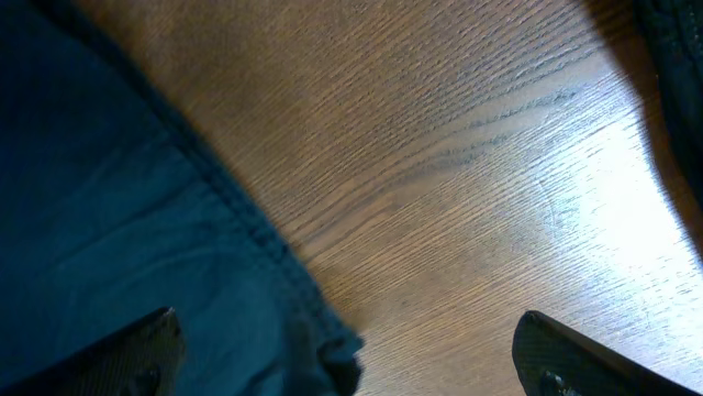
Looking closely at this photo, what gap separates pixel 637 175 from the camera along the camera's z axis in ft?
0.57

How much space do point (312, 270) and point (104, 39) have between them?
16.0 cm

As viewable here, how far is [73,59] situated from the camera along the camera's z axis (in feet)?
0.58

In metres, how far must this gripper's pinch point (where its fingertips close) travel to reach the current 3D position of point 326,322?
0.14

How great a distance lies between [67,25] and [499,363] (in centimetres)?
30.5

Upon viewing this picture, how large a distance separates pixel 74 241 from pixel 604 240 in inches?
12.21

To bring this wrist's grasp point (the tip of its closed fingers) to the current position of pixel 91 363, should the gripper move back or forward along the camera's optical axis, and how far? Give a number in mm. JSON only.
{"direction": "back", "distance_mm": 32}

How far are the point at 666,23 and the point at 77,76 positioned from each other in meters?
0.27

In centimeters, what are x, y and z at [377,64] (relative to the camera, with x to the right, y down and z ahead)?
(1.4, -6.2, 16.7)

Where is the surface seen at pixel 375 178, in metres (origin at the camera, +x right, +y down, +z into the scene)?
(0.014, -0.009, 0.187)

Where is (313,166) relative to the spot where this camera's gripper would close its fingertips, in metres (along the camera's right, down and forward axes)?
(-0.018, -0.051, 0.093)

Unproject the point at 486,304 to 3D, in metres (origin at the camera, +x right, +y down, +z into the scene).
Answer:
(0.082, 0.064, 0.210)

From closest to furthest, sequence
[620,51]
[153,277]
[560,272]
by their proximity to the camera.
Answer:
[620,51], [560,272], [153,277]

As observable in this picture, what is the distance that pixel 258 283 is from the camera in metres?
0.22

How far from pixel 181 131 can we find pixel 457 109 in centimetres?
14.1

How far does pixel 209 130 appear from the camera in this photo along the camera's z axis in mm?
185

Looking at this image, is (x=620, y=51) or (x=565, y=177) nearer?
(x=620, y=51)

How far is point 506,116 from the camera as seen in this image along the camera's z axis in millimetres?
170

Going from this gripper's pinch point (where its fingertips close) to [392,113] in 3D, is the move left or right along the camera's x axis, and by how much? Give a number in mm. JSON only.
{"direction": "right", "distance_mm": 22}

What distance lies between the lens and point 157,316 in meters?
0.08

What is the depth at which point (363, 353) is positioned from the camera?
9.14 inches

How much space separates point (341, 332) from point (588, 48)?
0.20m

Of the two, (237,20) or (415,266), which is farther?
(415,266)

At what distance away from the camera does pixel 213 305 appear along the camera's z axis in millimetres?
228

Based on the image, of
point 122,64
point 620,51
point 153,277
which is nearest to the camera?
point 620,51

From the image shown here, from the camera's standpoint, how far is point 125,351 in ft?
0.23

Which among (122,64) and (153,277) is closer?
(122,64)
